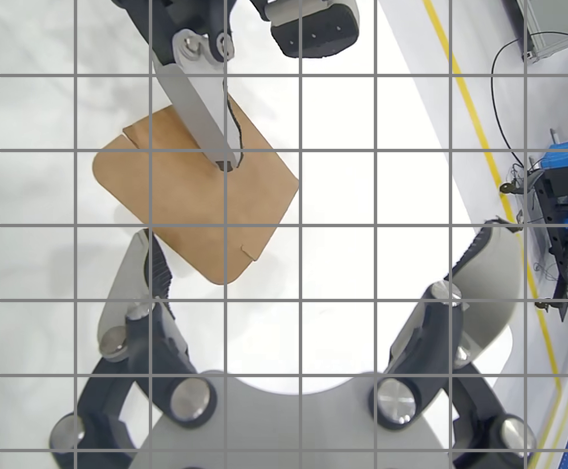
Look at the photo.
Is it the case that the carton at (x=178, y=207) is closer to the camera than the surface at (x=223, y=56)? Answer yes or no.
no

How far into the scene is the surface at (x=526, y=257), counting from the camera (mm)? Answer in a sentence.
The surface at (x=526, y=257) sits 1899 millimetres from the camera.

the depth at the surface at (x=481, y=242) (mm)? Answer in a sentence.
Relative to the camera, the surface at (x=481, y=242) sits at a depth of 81 millimetres.

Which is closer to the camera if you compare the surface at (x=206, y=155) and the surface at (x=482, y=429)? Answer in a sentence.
Depth-wise, of the surface at (x=206, y=155) and the surface at (x=482, y=429), the nearer is the surface at (x=482, y=429).

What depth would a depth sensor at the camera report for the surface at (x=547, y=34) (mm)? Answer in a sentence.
The camera is separated from the surface at (x=547, y=34) by 1914 millimetres.

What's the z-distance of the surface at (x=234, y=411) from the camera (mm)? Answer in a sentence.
The distance between the camera and the surface at (x=234, y=411) comes out to 61 millimetres.

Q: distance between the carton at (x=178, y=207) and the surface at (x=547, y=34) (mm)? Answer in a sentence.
A string stretched from the carton at (x=178, y=207) to the surface at (x=547, y=34) would measure 3362 millimetres.

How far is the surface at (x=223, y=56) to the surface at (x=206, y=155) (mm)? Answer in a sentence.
distance from the surface at (x=223, y=56) to the surface at (x=206, y=155) is roughly 45 millimetres

